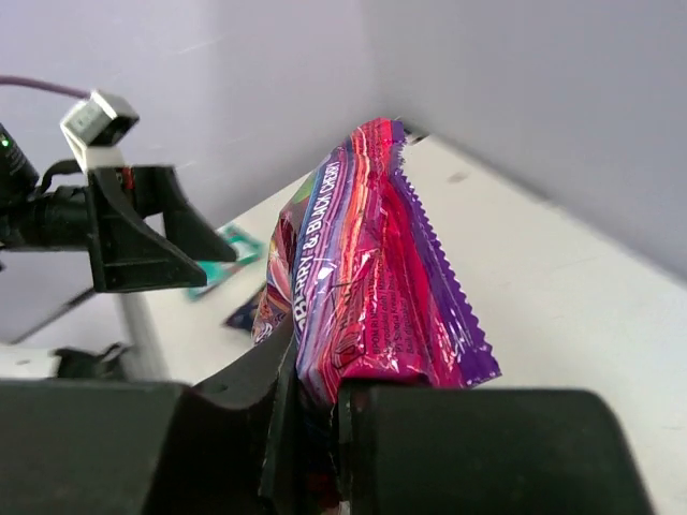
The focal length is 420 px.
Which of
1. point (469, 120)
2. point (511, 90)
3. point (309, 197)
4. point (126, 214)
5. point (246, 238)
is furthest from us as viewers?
point (246, 238)

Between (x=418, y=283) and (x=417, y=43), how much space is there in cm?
78.4

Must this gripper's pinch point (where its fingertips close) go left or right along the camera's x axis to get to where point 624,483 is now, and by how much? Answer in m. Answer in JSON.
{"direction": "right", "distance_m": 0.026}

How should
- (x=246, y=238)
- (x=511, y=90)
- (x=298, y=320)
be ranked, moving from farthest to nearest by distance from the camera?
1. (x=246, y=238)
2. (x=511, y=90)
3. (x=298, y=320)

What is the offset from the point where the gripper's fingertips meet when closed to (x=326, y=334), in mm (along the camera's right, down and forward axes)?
(3, -2, -62)

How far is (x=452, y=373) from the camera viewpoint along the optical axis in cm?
9.0

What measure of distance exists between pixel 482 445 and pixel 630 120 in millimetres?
617

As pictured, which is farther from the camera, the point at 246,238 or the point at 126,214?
the point at 246,238

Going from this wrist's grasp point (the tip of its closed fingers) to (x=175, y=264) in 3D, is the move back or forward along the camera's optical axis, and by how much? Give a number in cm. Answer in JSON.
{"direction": "forward", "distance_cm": 20.7}

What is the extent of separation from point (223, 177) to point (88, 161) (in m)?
0.597

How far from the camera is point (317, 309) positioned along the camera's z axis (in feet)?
0.306

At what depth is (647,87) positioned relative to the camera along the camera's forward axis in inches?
18.56

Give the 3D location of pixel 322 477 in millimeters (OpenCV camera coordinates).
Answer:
(-5, 50, 97)

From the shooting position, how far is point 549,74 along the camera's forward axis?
567mm

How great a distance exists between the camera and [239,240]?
0.872 metres

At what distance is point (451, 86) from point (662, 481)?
650mm

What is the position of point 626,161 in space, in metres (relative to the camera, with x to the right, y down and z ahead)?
(0.370, -0.134, 0.544)

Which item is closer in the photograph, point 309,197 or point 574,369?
point 309,197

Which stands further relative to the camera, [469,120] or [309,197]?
[469,120]

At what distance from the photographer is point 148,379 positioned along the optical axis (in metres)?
0.714

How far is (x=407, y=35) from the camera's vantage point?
769 millimetres

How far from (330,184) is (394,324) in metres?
0.050

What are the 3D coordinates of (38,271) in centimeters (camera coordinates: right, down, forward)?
(-60.1, 1.6, 81.6)

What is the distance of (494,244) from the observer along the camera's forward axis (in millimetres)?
721

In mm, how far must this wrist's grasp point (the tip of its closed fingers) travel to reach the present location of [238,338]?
609

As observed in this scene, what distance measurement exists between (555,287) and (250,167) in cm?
66.1

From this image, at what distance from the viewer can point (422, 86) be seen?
822 mm
